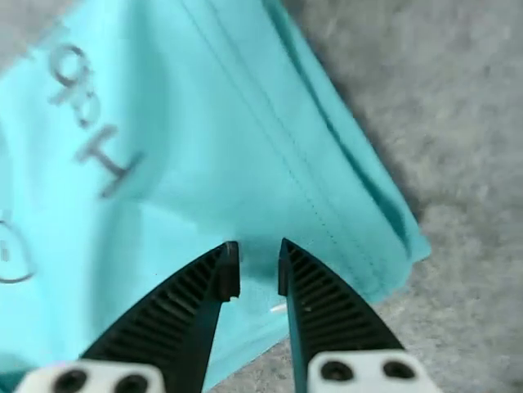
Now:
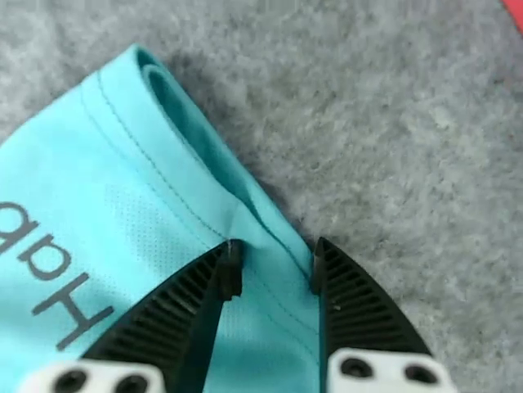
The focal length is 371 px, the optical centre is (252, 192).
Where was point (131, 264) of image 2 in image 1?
[177, 147]
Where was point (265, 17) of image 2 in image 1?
out of view
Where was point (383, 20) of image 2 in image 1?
out of view
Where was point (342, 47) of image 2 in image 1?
out of view
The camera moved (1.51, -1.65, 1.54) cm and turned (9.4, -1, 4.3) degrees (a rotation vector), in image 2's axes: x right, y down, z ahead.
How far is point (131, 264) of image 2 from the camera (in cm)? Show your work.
In image 1: (177, 147)
Lens distortion: small
With the camera's turn undone = (177, 147) rotated by (-9.4, 1, -4.3) degrees = (183, 214)
Parallax in x = 183 - 131 = 52 px
Pixels from centre = 183 - 252 = -69 px
Depth = (focal length × move right - pixels from centre × move ahead) / parallax = (371 × 1.51 - (-69) × 1.54) / 52 = (560.21 - (-106.26)) / 52 = 666.47 / 52 = 12.8 cm
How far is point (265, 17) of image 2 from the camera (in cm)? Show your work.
In image 1: out of view, so can't triangulate
Depth by eye ≈ 12.0 cm
